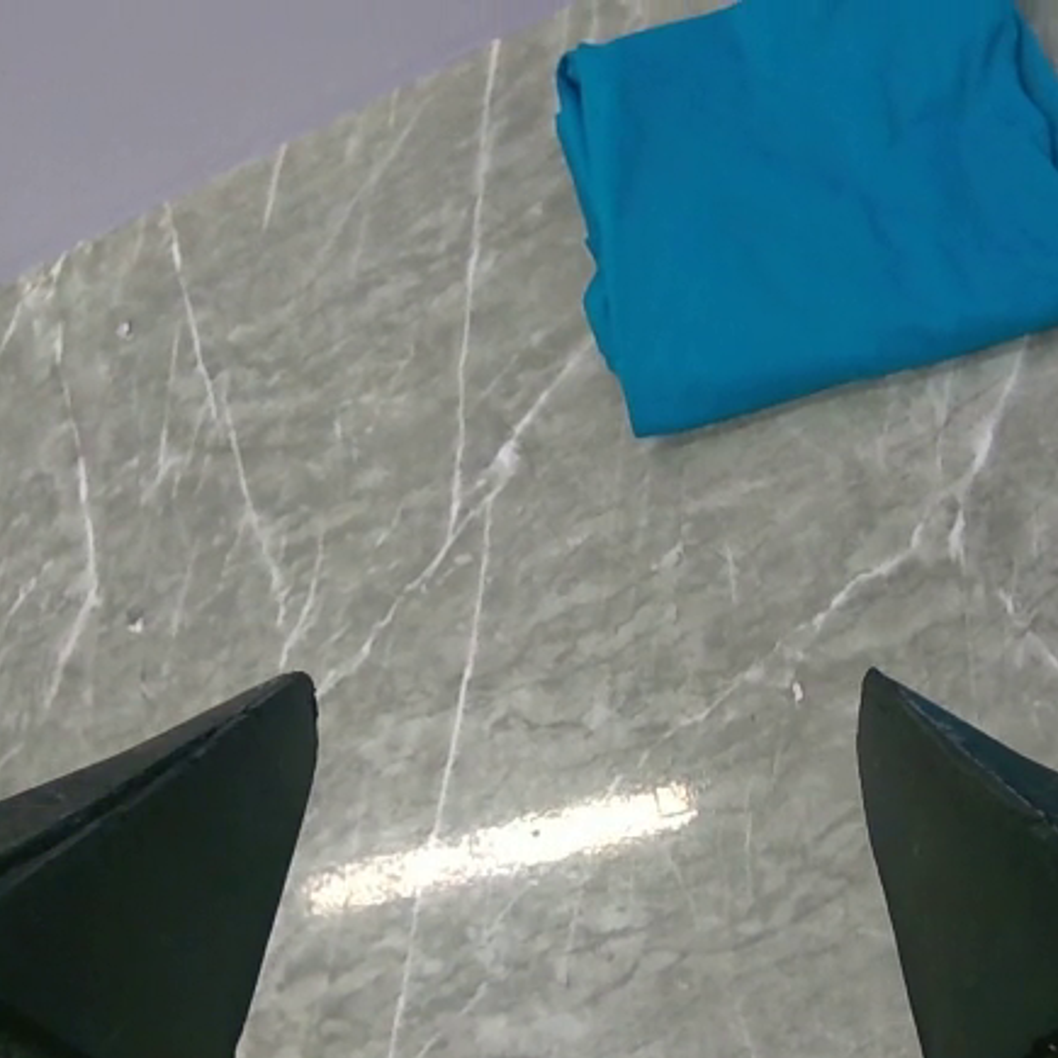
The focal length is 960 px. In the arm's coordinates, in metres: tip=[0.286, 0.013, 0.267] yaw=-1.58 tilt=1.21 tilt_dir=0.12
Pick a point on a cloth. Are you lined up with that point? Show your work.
Cloth: pixel (835, 193)
Spot straight below the gripper: (830, 812)
Gap right in the picture ≈ 0.025 m
Gap up in the picture ≈ 0.262 m
Picture right, in the arm's axes = (cos(yaw), sin(yaw)) = (cos(-1.58), sin(-1.58)) = (-0.009, -1.000)
Picture up, in the arm's axes = (-sin(yaw), cos(yaw)) = (1.000, -0.009)
Move = gap right × picture right + gap up × picture up = 0.025 × (-0.009, -1.000) + 0.262 × (1.000, -0.009) = (0.262, -0.027) m
Target = tip + move = (0.286, 0.013) + (0.262, -0.027) = (0.548, -0.014) m
Length of the move = √(0.262² + (-0.027)²) = 0.263 m
Lined up (within 0.02 m)? 0.263 ≥ 0.02, so no
